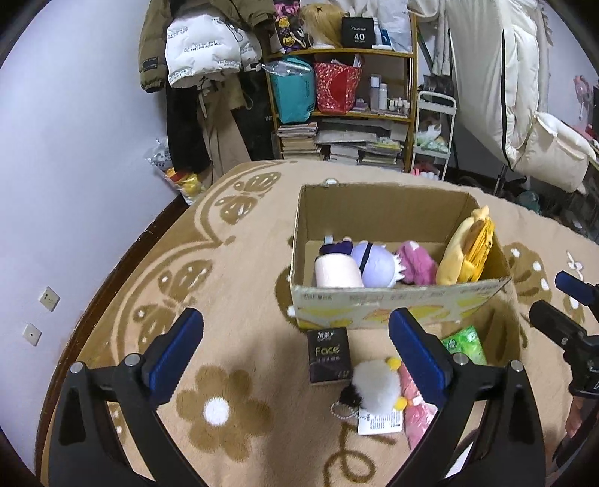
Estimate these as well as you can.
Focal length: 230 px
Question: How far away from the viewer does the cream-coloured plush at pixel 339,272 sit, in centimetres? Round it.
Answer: about 22 centimetres

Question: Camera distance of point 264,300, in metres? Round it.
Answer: about 0.30 metres

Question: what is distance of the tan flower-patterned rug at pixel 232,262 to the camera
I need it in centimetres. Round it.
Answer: about 36 centimetres

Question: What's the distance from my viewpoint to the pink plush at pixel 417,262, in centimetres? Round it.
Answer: about 25 centimetres

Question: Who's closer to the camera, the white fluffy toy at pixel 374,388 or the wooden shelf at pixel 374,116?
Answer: the white fluffy toy

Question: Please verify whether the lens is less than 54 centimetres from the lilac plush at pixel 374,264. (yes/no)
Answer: yes

